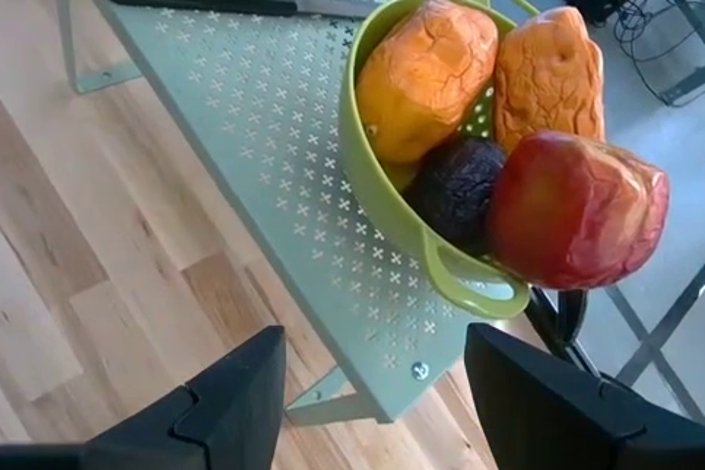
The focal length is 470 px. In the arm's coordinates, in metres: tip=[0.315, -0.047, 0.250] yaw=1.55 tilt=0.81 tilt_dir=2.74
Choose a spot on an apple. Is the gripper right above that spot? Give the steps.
Apple: at (577, 206)
Spot straight below the gripper: (222, 411)
Gap right in the picture ≈ 0.076 m
Gap up in the picture ≈ 0.052 m
Picture right, in the arm's axes = (cos(yaw), sin(yaw)) = (cos(1.55), sin(1.55)) = (0.021, 1.000)
Picture up, in the arm's axes = (-sin(yaw), cos(yaw)) = (-1.000, 0.021)
Move = gap right × picture right + gap up × picture up = 0.076 × (0.021, 1.000) + 0.052 × (-1.000, 0.021) = (-0.050, 0.077) m
Goal = tip + move = (0.315, -0.047) + (-0.050, 0.077) = (0.265, 0.030) m
Length of the move = √((-0.050)² + 0.077²) = 0.092 m
Lined up (within 0.02 m)? 0.092 ≥ 0.02, so no
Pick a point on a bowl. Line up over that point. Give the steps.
Bowl: at (448, 260)
Spot straight below the gripper: (222, 411)
Gap right in the picture ≈ 0.053 m
Gap up in the picture ≈ 0.045 m
Picture right, in the arm's axes = (cos(yaw), sin(yaw)) = (cos(1.55), sin(1.55)) = (0.021, 1.000)
Picture up, in the arm's axes = (-sin(yaw), cos(yaw)) = (-1.000, 0.021)
Move = gap right × picture right + gap up × picture up = 0.053 × (0.021, 1.000) + 0.045 × (-1.000, 0.021) = (-0.044, 0.054) m
Goal = tip + move = (0.315, -0.047) + (-0.044, 0.054) = (0.271, 0.007) m
Length of the move = √((-0.044)² + 0.054²) = 0.070 m
Lined up to begin with (within 0.02 m)? 0.070 ≥ 0.02, so no
